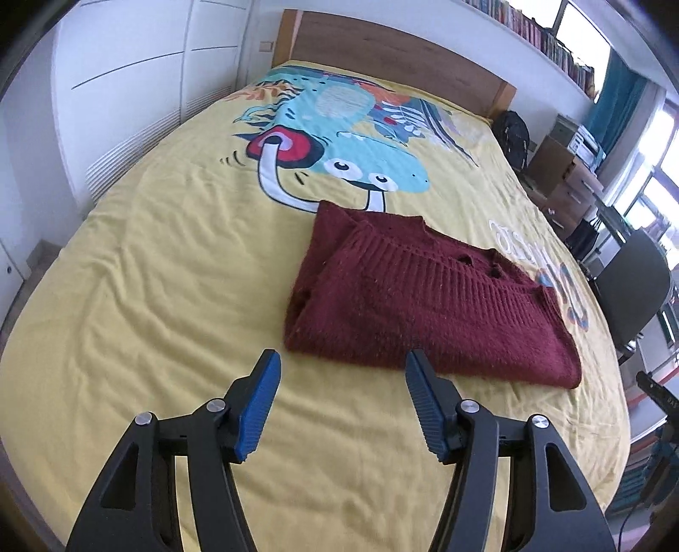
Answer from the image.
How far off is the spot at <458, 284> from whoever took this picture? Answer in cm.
32.7 centimetres
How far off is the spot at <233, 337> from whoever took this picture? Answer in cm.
25.8 centimetres
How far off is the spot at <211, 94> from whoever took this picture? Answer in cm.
104.8 centimetres
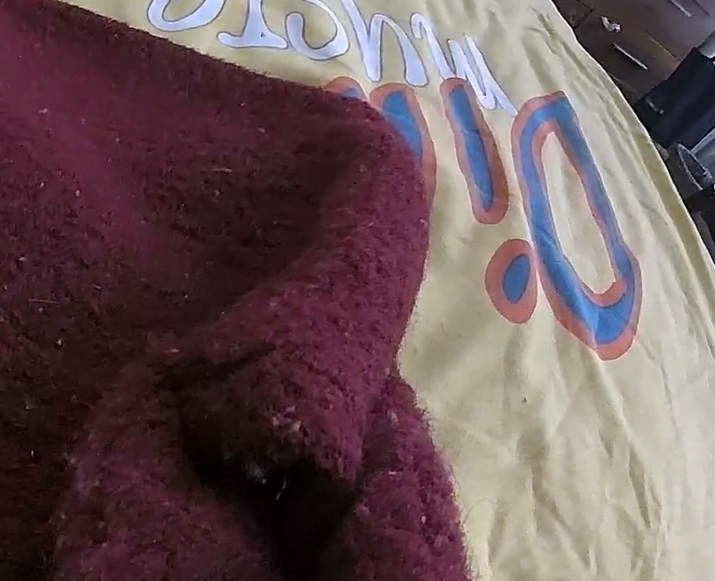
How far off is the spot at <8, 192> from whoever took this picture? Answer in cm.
13.2 centimetres
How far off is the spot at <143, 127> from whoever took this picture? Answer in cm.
17.3 centimetres
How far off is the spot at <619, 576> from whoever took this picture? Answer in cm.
21.4 centimetres
